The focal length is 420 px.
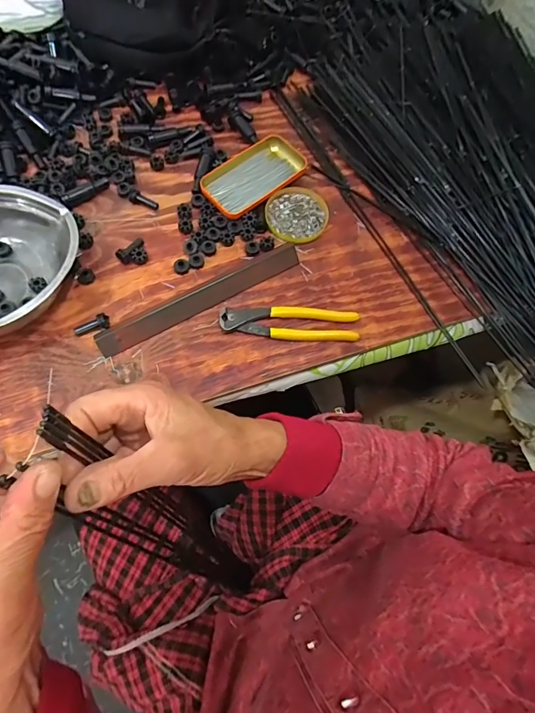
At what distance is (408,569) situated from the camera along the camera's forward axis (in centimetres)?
27.8

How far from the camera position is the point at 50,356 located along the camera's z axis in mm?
476

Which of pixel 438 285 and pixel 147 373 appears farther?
pixel 438 285

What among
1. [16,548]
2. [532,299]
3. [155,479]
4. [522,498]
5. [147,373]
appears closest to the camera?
[16,548]

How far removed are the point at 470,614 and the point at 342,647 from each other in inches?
3.80

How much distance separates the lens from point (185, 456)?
247 millimetres

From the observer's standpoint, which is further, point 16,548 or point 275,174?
point 275,174

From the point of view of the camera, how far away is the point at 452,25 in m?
0.622

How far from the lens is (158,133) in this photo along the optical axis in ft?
1.922

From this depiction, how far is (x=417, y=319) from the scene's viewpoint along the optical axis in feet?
1.732

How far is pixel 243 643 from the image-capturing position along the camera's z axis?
48.1 centimetres

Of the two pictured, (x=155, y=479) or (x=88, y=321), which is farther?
(x=88, y=321)

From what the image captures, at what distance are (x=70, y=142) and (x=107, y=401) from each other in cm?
49.0

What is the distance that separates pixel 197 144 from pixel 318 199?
191mm

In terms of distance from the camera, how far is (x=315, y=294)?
0.529 metres

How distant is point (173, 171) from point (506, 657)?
1.992 ft

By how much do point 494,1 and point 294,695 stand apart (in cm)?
97.5

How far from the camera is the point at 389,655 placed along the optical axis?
0.242 meters

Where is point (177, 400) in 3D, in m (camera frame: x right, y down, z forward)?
(-0.058, 0.028, 0.267)

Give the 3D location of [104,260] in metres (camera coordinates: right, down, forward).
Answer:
(-0.208, -0.123, 0.522)

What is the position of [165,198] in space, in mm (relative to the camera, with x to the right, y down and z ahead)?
(-138, -214, 555)

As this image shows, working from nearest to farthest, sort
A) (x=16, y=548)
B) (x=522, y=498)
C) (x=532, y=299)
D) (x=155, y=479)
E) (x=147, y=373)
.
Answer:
1. (x=16, y=548)
2. (x=155, y=479)
3. (x=522, y=498)
4. (x=147, y=373)
5. (x=532, y=299)

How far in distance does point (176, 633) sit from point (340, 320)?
0.413m
